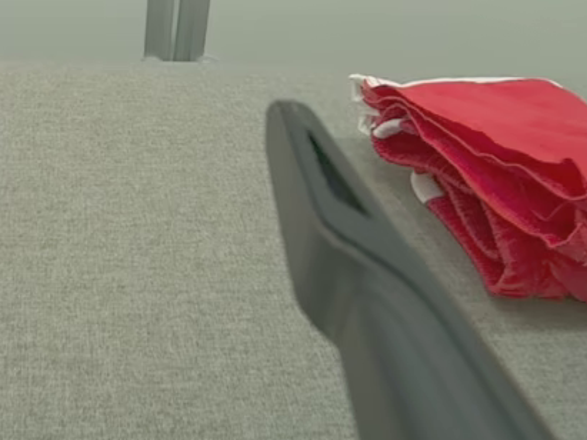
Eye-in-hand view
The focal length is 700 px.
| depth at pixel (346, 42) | 91 centimeters. |
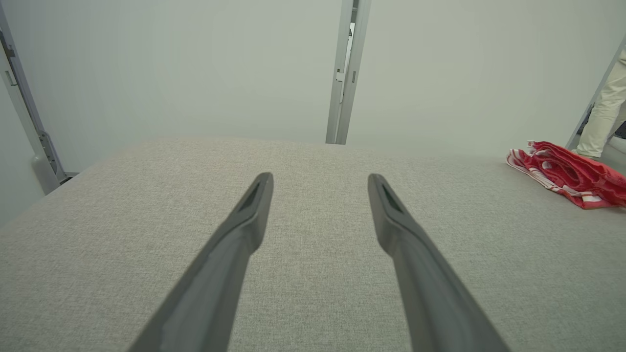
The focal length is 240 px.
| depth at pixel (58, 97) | 75 centimeters. |
